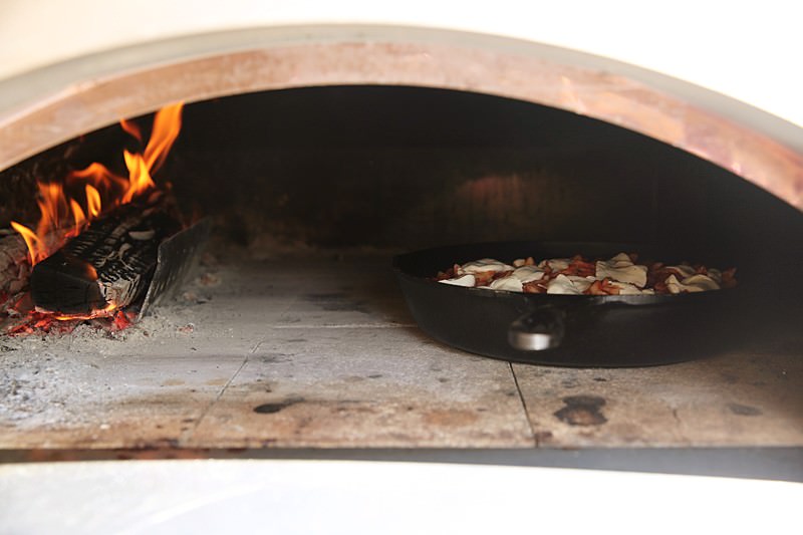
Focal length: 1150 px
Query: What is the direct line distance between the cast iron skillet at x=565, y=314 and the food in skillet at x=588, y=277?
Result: about 109 mm
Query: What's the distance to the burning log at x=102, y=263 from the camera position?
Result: about 1025 mm
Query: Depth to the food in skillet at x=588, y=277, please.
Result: about 925 mm
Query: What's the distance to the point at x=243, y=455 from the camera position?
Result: about 777 mm
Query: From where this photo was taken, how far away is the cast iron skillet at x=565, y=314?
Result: about 824 mm
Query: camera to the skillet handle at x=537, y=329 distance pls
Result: about 726 mm
